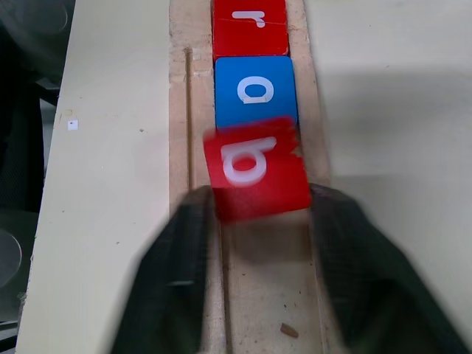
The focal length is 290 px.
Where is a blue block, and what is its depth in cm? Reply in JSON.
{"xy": [246, 99], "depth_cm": 11.7}
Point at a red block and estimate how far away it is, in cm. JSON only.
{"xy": [258, 176], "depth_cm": 9.6}
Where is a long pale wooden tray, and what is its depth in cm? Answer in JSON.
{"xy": [262, 279], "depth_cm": 10.4}
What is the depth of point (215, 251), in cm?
10.6
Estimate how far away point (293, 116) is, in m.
0.115
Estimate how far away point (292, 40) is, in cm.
12.8
